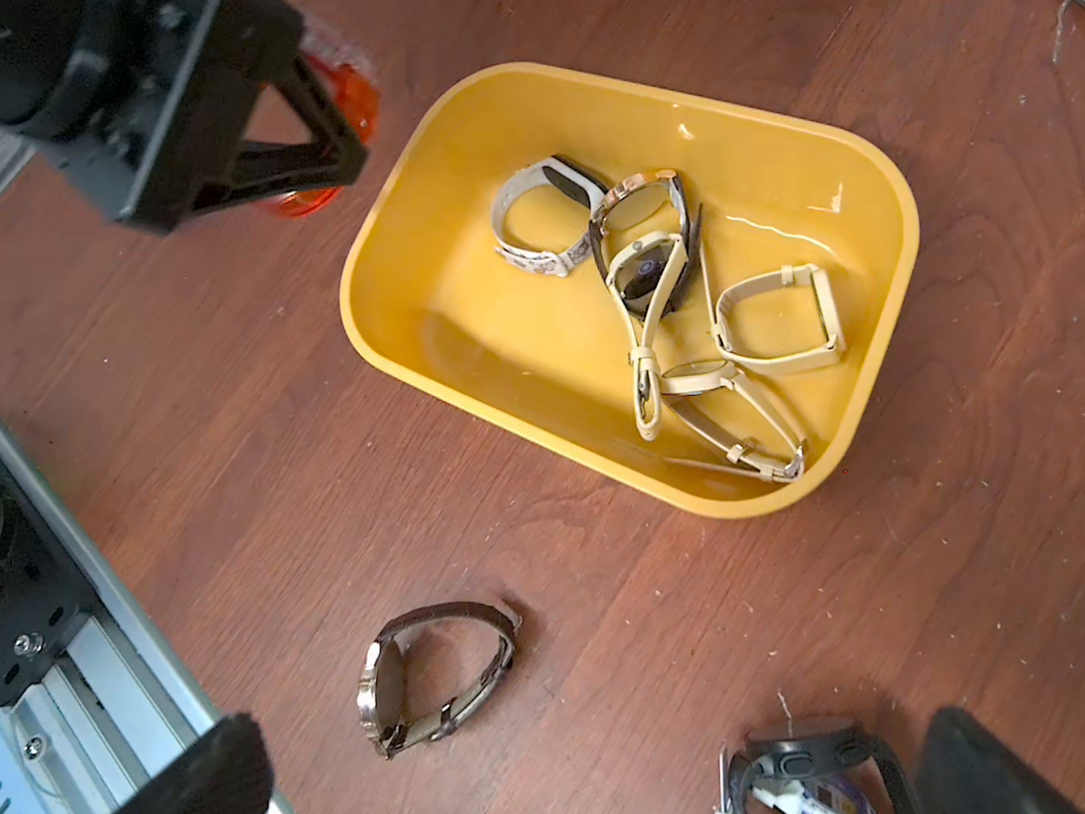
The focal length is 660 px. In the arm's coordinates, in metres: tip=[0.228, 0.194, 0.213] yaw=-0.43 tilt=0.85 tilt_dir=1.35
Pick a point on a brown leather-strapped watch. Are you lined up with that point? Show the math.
Brown leather-strapped watch: pixel (443, 680)
Going straight down, the gripper lands at: (713, 686)
Offset right in the picture ≈ -0.126 m
Offset up in the picture ≈ -0.001 m
Picture right, in the arm's axes = (cos(yaw), sin(yaw)) = (cos(-0.43), sin(-0.43)) = (0.909, -0.417)
Picture up, in the arm's axes = (-sin(yaw), cos(yaw)) = (0.417, 0.909)
Move = offset right × picture right + offset up × picture up = -0.126 × (0.909, -0.417) + (-0.001) × (0.417, 0.909) = (-0.115, 0.052) m
Goal = tip + move = (0.228, 0.194) + (-0.115, 0.052) = (0.113, 0.246) m
Distance to move = √((-0.115)² + 0.052²) = 0.126 m
Lined up (within 0.02 m)? 0.126 ≥ 0.02, so no
